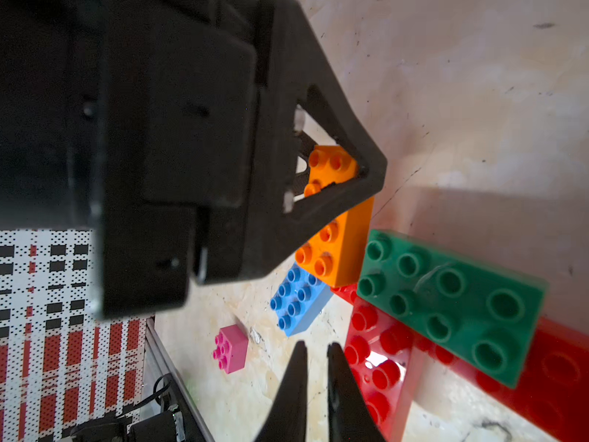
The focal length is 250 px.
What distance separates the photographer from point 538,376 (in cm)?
7.7

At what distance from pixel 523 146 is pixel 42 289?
75.3 centimetres

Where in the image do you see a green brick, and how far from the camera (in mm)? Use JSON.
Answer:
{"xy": [452, 306], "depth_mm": 84}

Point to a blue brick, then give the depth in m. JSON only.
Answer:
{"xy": [300, 302], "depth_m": 0.180}

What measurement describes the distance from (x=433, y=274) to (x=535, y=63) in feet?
0.32

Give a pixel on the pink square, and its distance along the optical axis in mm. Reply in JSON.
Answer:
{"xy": [232, 354], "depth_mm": 262}

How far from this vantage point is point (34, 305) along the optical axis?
0.53 metres

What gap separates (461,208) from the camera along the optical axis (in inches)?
4.69

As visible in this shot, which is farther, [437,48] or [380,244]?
[437,48]

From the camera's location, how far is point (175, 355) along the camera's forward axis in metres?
0.46

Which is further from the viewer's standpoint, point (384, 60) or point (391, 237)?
point (384, 60)

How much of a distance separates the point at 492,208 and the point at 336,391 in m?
0.10

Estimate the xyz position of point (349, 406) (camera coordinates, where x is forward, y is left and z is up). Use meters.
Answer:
(0.066, -0.015, -0.046)

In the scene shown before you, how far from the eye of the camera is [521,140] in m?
0.10

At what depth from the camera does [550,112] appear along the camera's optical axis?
9.5 centimetres

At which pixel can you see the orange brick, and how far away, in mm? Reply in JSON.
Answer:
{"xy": [341, 245], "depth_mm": 121}

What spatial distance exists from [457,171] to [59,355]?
77.4cm

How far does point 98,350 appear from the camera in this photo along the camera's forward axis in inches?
23.38

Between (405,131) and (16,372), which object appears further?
(16,372)

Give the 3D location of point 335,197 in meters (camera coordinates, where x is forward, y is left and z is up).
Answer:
(0.093, -0.016, 0.008)

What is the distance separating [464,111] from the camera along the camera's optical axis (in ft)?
0.39
